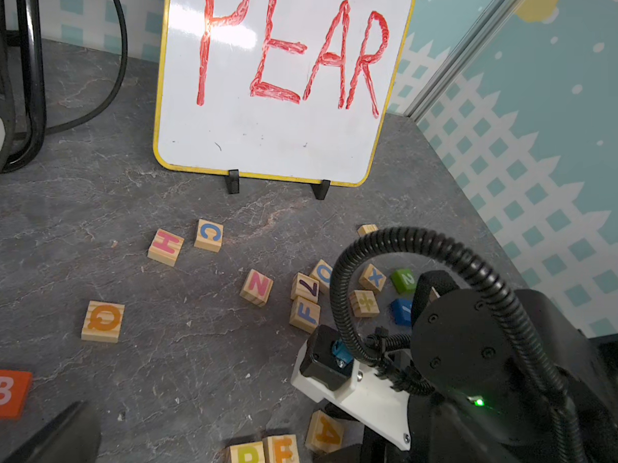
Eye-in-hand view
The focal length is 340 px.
**Question:** How far forward until the jaws are level with the green cube? (Unit: mm) Number only.
**Answer:** 343

**Question:** Do I correct left or right to get aligned with the whiteboard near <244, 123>?
**Answer:** left

**Question:** Left or right: which way must the jaws travel to line up with the green cube?
**Answer:** right

**Question:** How far off is the block near <2, 388> from the hand's fingertips? (Unit: mm) Number only.
**Answer:** 249

**Question:** The whiteboard — depth? (Unit: mm) Number only.
**Answer:** 441

